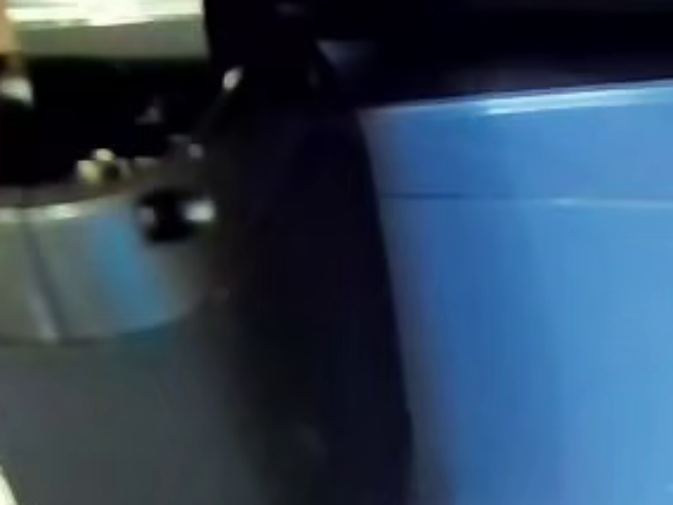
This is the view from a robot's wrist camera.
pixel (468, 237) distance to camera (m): 0.07
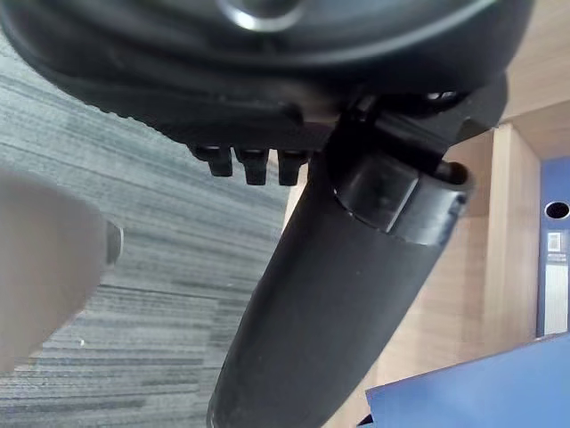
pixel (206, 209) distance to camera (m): 0.56
